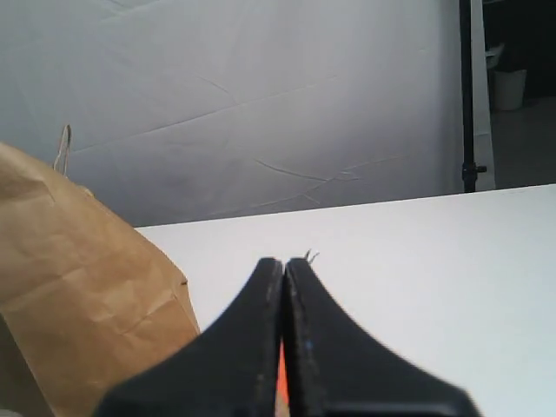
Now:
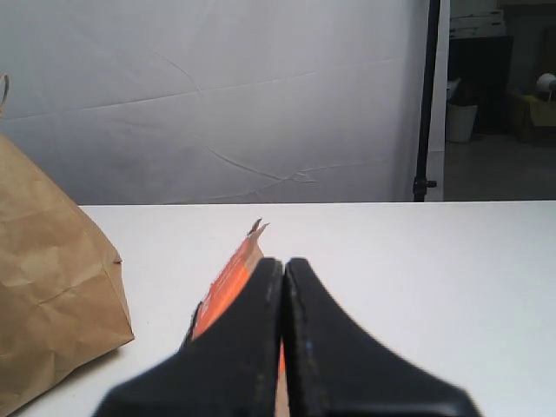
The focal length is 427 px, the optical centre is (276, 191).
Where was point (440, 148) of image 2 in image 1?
[486, 131]
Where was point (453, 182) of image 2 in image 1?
[507, 154]
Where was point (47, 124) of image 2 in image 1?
[104, 153]
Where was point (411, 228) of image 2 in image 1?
[461, 222]
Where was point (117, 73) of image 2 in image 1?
[161, 98]
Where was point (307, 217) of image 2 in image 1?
[355, 220]
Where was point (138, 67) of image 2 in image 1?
[179, 90]
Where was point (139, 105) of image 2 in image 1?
[184, 125]
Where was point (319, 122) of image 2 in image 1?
[357, 120]
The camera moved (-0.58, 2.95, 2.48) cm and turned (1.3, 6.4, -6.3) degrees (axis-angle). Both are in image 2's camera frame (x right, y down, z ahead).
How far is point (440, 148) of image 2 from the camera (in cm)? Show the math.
Match in image 1: (486, 131)
Lens distortion: small
Without the rotation = (486, 131) rotated by (-1.3, -6.4, 6.3) degrees = (434, 163)
Parallax in y = 163 - 148 = 15 px
Pixels from centre = 163 - 191 = -28 px
Depth = (focal length · move down - pixels from centre · move ahead) / parallax = (427 · 2.95 - (-28) · 2.48) / 15 = (1259.65 - (-69.44)) / 15 = 1329.09 / 15 = 88.6 cm
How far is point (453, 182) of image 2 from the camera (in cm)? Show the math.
Match in image 1: (507, 154)
Lens distortion: small
Without the rotation = (507, 154) rotated by (-1.3, -6.4, 6.3) degrees = (450, 187)
Parallax in y = 187 - 182 = 5 px, too small to triangulate
Depth ≈ 265.4 cm
